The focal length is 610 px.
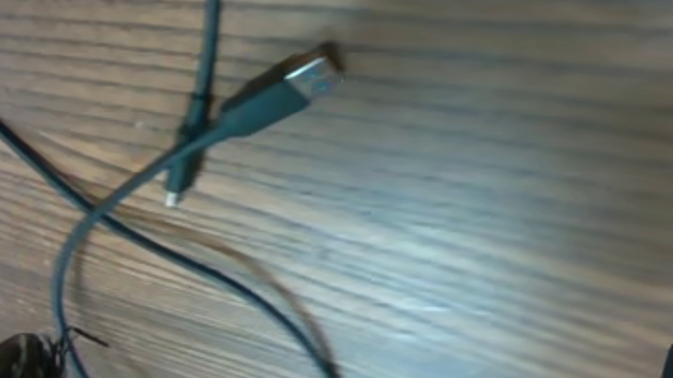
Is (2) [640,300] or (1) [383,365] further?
(1) [383,365]

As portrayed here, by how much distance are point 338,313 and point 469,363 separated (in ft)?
0.169

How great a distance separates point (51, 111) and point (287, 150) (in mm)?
92

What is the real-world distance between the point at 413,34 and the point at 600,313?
0.362ft

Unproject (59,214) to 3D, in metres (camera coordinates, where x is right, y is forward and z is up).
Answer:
(-0.111, 0.251, -0.010)

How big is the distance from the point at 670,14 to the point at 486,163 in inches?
2.55

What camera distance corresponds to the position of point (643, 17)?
0.150 metres

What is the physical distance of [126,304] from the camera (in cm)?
26.6

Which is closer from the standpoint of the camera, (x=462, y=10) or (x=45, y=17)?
(x=462, y=10)

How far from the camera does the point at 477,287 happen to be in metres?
0.207

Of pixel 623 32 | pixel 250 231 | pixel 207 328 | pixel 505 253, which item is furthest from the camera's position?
pixel 207 328

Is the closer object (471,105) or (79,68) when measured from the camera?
(471,105)

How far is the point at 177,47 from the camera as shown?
0.196m

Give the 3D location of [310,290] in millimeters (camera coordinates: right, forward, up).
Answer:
(-9, 231, -38)

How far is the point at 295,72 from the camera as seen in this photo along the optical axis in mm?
179

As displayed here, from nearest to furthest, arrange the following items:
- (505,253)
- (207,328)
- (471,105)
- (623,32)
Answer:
(623,32)
(471,105)
(505,253)
(207,328)

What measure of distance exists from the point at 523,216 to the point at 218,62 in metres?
0.108

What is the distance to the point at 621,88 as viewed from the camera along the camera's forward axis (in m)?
0.161

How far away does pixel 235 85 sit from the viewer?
0.197 meters

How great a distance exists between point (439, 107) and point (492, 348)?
0.094 metres

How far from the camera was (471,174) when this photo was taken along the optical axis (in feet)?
0.614

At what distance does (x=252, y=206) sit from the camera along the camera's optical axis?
0.220 m

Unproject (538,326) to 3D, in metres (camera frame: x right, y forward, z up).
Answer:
(0.069, 0.208, -0.047)
